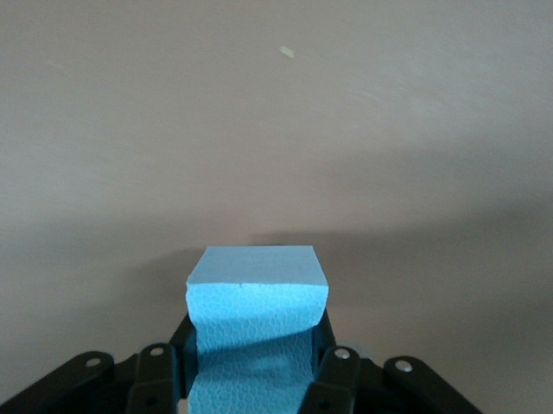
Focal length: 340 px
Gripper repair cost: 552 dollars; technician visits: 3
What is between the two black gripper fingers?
A light blue block

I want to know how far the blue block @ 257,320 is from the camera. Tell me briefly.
In camera coordinates, the blue block @ 257,320 has a depth of 14 cm.

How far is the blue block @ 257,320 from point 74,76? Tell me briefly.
distance from the blue block @ 257,320 to point 74,76 is roughly 18 cm

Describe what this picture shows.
A black robot gripper holds a light blue, textured block in front of a plain greyish surface.

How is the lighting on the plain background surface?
Dim and uneven, with soft shadows

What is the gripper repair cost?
The gripper repair cost is 552 dollars.

